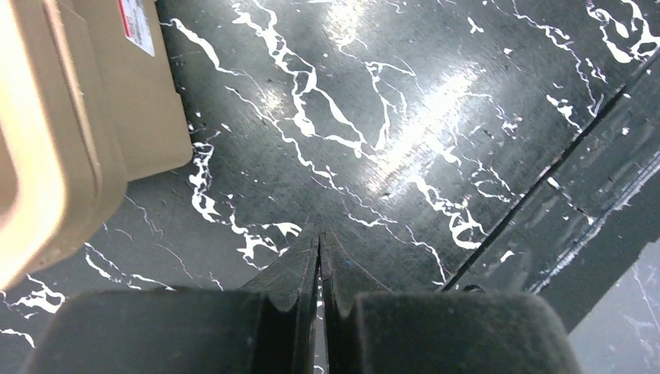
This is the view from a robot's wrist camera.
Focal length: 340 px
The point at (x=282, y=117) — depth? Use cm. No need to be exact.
27 cm.

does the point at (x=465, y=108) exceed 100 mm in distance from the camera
Yes.

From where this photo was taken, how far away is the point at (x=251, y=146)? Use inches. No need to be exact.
11 in.

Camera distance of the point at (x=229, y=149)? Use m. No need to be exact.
0.27 m.

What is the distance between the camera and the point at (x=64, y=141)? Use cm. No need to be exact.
10 cm.

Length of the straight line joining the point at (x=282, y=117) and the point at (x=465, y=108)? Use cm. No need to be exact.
15 cm.

